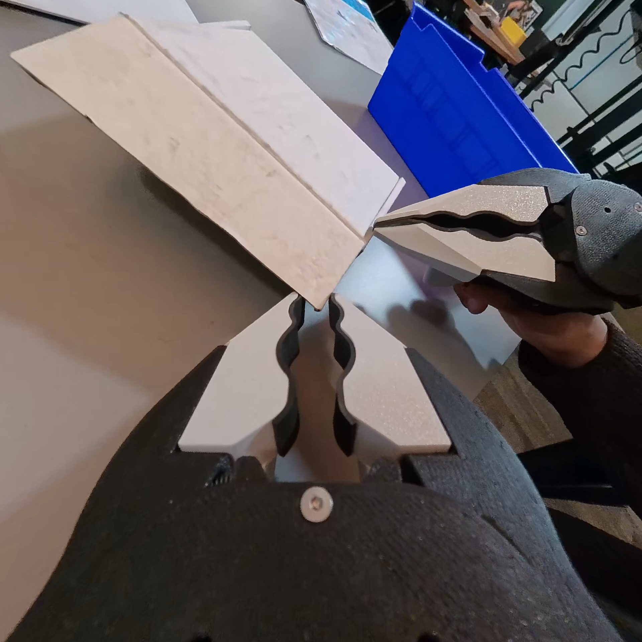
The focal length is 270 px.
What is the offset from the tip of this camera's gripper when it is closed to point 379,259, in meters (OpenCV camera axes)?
(0.054, -0.043, 0.097)

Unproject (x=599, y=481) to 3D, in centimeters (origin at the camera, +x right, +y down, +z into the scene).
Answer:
(32.5, 18.7, 31.4)

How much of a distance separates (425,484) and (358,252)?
115 millimetres

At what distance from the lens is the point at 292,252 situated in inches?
5.08

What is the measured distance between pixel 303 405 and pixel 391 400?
0.092 m

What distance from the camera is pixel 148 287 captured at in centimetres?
14.2

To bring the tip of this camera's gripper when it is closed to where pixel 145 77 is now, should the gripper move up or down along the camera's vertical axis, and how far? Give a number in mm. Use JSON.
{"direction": "up", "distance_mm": 92}

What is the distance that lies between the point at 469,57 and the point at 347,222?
469 mm

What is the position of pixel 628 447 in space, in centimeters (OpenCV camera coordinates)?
(26.2, 10.8, 23.0)

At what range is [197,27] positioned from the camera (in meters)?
0.148

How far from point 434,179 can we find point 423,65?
0.116 metres

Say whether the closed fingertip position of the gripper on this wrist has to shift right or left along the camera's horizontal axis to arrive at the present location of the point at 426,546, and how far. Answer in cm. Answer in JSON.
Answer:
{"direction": "right", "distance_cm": 1.8}

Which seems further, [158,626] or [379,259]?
[379,259]

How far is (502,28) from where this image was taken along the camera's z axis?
288.2 cm

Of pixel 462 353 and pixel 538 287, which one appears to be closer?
pixel 538 287

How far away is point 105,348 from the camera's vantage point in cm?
12.3

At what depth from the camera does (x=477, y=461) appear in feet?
0.200

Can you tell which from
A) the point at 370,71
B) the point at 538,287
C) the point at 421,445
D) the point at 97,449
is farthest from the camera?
the point at 370,71

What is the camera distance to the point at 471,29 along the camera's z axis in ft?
7.141

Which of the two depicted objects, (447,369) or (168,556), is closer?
(168,556)

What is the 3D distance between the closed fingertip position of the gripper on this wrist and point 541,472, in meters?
0.415

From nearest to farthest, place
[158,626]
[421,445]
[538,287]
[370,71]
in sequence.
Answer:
[158,626] → [421,445] → [538,287] → [370,71]

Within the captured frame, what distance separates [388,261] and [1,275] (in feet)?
0.814

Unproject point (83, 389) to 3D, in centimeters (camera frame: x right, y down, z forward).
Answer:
(-10.0, 2.9, 11.3)

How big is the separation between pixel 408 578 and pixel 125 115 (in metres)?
0.170

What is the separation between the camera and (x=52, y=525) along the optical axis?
0.311 ft

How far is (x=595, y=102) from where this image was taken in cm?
460.7
